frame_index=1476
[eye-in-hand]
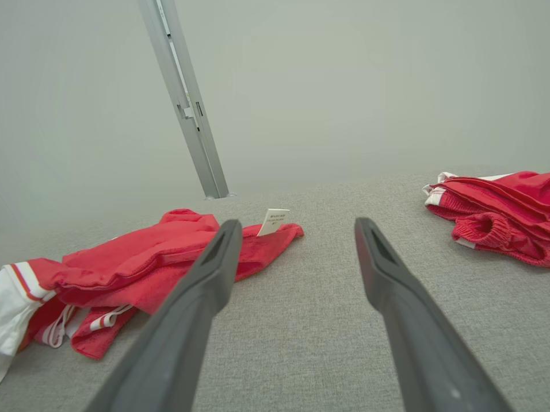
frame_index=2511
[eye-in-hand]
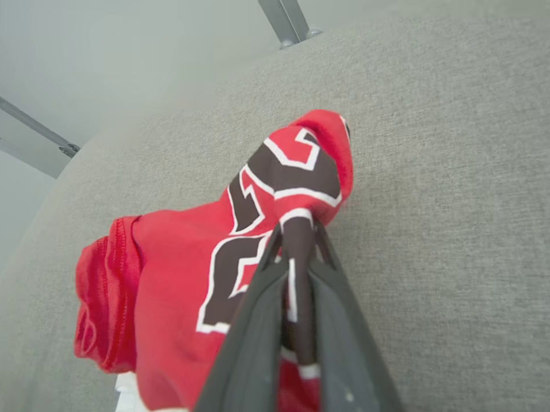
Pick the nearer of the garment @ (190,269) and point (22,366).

garment @ (190,269)

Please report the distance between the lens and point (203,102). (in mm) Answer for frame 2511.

375

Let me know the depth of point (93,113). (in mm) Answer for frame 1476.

766

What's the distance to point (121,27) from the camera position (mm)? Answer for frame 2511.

683

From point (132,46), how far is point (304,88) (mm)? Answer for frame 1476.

421

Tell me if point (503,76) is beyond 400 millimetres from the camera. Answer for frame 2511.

nope

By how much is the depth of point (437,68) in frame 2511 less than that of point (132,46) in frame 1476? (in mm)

480

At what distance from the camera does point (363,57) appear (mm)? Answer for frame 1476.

641

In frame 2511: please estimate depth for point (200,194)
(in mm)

263

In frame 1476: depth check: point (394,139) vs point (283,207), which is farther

point (394,139)

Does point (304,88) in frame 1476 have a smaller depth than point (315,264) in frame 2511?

nope

